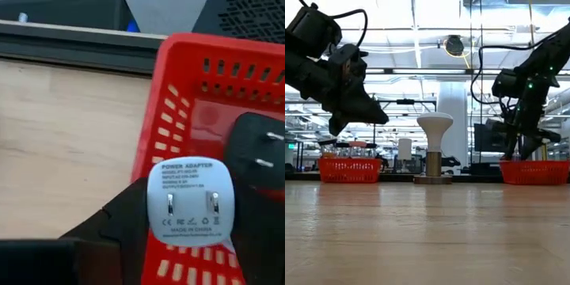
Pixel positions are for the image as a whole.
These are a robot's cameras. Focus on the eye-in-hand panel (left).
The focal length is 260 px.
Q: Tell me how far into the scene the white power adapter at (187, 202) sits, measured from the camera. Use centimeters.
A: The camera is 9.1 centimeters from the white power adapter at (187, 202).
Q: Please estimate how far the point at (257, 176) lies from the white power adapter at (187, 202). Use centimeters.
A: They're about 6.1 centimeters apart.
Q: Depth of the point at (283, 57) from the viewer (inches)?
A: Somewhere near 3.8 inches.
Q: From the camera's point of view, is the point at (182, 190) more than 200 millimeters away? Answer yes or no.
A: No.
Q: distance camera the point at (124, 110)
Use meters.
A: I'd say 0.175 meters.
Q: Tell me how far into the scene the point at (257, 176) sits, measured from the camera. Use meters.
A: Estimated at 0.132 meters.
